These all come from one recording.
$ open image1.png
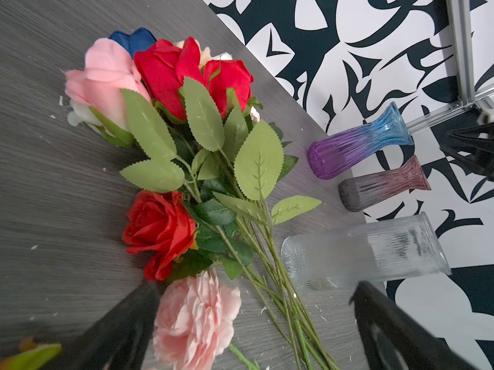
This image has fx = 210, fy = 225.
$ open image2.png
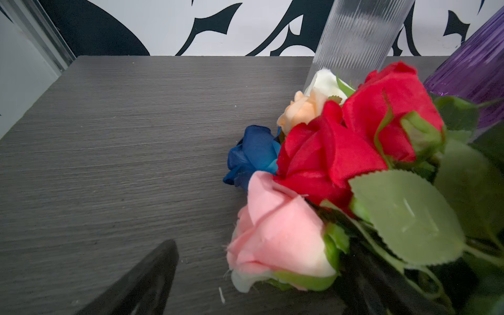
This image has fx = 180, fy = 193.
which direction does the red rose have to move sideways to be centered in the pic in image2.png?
left

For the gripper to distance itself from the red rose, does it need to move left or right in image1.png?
right

